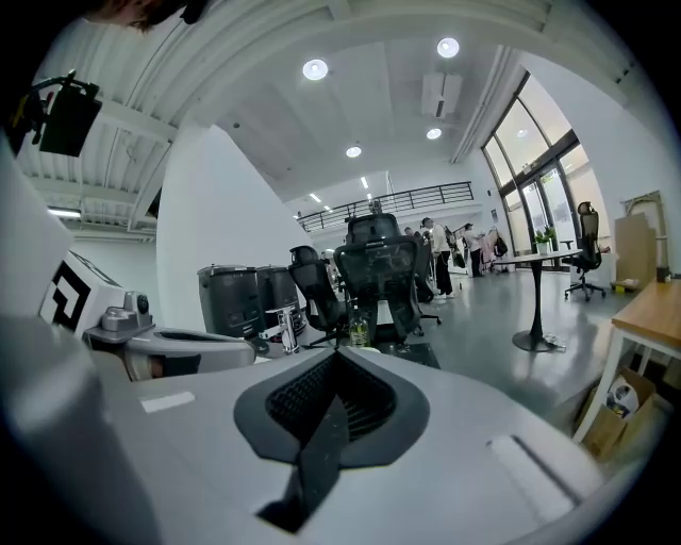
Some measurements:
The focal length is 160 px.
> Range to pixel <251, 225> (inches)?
94.0
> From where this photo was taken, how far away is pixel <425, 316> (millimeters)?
1761
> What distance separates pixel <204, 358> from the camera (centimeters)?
8.7
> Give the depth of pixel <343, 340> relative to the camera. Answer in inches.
67.2
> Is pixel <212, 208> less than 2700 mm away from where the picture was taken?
yep
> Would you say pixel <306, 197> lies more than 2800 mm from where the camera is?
yep
